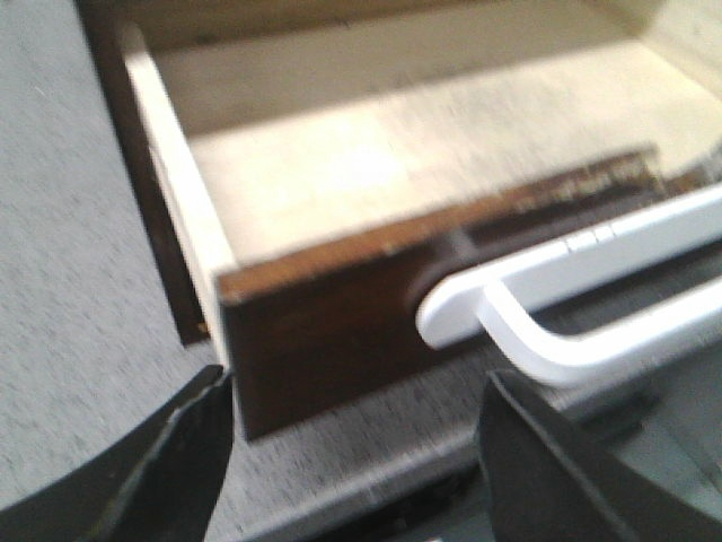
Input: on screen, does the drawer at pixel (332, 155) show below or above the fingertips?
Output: above
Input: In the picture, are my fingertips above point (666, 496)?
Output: yes
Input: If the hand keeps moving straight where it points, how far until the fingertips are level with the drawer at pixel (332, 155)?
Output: 17.5cm
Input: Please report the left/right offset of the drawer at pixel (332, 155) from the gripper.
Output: left: 1.2cm
